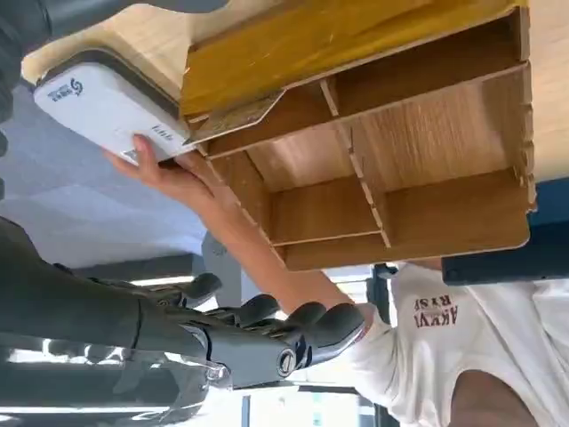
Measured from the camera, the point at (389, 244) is 30.8 centimeters away.
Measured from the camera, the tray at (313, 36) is 22.4 centimeters away.
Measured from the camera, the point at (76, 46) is 28.9 centimeters away.
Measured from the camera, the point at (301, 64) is 22.1 centimeters away.
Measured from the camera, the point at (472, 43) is 21.0 centimeters away.
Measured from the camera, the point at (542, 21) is 27.2 centimeters away.
